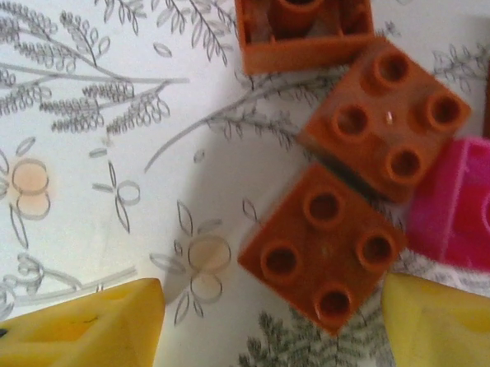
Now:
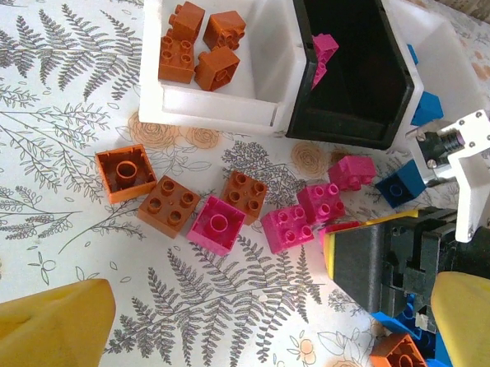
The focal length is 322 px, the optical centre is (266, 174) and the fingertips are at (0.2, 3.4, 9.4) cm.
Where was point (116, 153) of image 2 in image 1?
out of view
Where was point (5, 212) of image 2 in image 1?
[46, 72]
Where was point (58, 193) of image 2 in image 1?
[141, 35]
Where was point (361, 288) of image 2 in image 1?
out of view
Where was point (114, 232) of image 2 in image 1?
[252, 135]
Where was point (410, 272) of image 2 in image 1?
out of view
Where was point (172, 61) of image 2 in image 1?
out of view
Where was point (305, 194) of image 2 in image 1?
out of view
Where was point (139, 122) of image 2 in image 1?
out of view
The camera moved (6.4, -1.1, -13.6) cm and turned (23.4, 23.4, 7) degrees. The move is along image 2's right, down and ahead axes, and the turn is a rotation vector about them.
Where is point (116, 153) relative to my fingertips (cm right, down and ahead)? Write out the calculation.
Match in image 1: out of view, so can't triangulate
Depth by eye ≈ 22.1 cm
Right of the camera = (x - centre x) * depth / focal length = (116 - 266) * 22.1 / 322 = -10.3 cm
Down from the camera = (y - centre y) * depth / focal length = (153 - 174) * 22.1 / 322 = -1.4 cm
From the fingertips = (right, down, depth) - fingertips = (-10.3, -1.4, 22.1) - (0.2, 3.4, 9.4) = (-10.5, -4.8, 12.7) cm
Between the fingers? no
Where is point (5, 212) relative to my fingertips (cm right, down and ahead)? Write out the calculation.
Match in image 1: (46, 72)
Lens distortion: small
Without the rotation = (46, 72) rotated by (-23.4, -23.4, -7) degrees = (-235, 243)
Shift in x = -235 - 5 = -240 px
Pixels from centre = -235 - 266 = -501 px
Depth = (focal length * move right - pixels from centre * move ahead) / shift = (322 * 6.4 - (-501) * (-13.6)) / (-240) = (2060.8 - 6813.6) / (-240) = -4752.8 / (-240) = 19.8 cm
Right of the camera ≈ -16.3 cm
Down from the camera ≈ 2.4 cm
From the fingertips = (right, down, depth) - fingertips = (-16.3, 2.4, 19.8) - (0.2, 3.4, 9.4) = (-16.5, -1.0, 10.4) cm
Between the fingers? no
